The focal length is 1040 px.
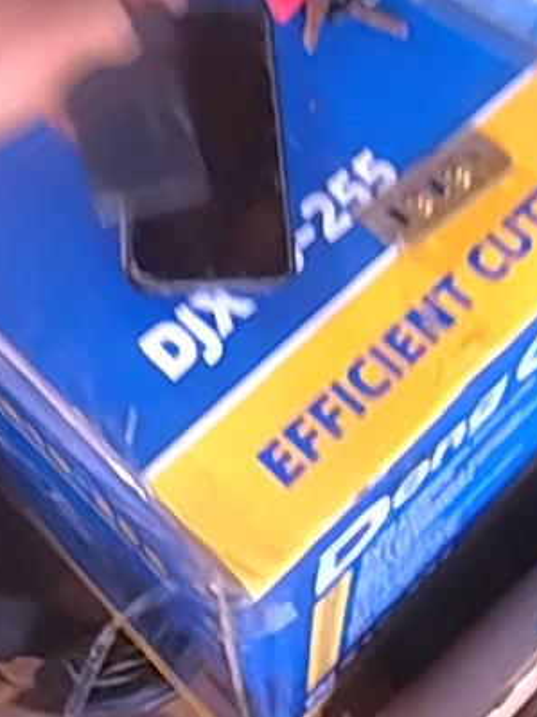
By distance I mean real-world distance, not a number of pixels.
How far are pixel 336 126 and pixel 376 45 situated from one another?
56mm

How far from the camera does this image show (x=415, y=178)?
493 millimetres

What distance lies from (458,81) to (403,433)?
0.202 metres

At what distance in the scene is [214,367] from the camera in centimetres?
44.9

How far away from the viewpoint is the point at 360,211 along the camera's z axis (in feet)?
1.609

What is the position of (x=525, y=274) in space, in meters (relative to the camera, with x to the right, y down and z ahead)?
(0.117, -0.039, 0.478)

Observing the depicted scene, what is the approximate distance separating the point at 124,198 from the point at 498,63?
23.8 cm

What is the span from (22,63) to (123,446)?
159 mm

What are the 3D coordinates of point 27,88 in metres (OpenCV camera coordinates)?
(-0.086, -0.096, 0.362)

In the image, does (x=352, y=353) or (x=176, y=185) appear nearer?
(x=176, y=185)

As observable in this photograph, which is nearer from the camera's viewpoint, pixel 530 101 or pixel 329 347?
pixel 329 347

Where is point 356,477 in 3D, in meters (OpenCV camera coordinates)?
(0.036, 0.048, 0.433)

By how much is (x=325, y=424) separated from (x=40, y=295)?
0.457 feet

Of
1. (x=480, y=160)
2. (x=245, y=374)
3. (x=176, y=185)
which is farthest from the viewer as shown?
(x=480, y=160)

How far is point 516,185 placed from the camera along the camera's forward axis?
49.6 centimetres

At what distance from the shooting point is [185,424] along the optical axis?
0.437m

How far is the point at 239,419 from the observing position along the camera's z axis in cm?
43.9

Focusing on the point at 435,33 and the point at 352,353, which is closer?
the point at 352,353

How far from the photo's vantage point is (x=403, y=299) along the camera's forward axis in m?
0.466

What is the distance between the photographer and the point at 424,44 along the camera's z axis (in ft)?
1.768

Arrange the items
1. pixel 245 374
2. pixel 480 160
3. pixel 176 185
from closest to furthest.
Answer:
pixel 176 185
pixel 245 374
pixel 480 160

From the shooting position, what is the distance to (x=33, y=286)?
0.463 meters

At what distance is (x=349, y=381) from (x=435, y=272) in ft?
0.221
